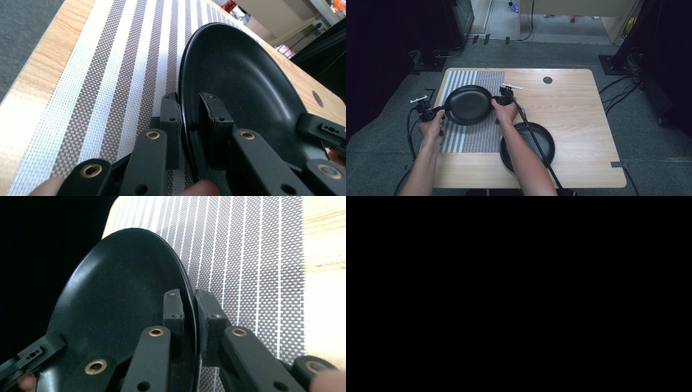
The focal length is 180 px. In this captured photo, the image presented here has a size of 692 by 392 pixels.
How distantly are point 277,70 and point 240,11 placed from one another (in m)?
2.35

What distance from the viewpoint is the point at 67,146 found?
106 millimetres

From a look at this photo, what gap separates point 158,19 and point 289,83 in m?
0.18

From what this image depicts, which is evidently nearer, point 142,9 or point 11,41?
point 142,9

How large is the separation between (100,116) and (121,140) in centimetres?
2.1

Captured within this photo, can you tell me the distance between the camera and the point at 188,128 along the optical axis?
89 millimetres

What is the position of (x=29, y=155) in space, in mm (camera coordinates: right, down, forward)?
(-77, 31, 95)

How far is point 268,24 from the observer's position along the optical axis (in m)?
1.65

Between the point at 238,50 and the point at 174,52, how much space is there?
0.08 metres

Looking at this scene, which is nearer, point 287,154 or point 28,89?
point 28,89

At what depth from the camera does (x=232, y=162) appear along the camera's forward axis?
0.230 ft

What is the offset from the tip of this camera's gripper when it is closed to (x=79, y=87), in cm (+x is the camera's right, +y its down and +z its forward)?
(-7.5, -1.5, 1.1)

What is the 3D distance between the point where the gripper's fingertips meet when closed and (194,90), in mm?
33

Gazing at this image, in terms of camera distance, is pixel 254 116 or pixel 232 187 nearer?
pixel 232 187

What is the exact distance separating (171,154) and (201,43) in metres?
0.13

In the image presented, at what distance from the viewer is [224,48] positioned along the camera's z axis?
202 millimetres

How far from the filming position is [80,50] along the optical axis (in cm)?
13.6

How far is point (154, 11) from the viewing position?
20.7 cm

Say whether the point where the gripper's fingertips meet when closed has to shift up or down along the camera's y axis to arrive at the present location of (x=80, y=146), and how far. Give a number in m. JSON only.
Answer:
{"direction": "down", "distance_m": 0.023}

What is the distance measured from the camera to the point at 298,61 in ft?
4.50

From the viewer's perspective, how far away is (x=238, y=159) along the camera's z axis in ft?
0.21

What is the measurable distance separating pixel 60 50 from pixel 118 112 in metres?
0.06

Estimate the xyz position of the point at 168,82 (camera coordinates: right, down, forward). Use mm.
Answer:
(-4, -15, 173)

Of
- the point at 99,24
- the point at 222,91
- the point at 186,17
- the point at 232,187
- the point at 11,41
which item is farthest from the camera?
the point at 11,41

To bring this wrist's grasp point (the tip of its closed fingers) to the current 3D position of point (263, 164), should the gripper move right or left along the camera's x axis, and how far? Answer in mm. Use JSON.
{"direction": "right", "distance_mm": 19}

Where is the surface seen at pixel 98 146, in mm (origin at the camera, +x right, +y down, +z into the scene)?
(-49, 32, 115)

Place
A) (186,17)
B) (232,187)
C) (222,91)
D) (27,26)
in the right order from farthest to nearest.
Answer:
(27,26)
(186,17)
(222,91)
(232,187)
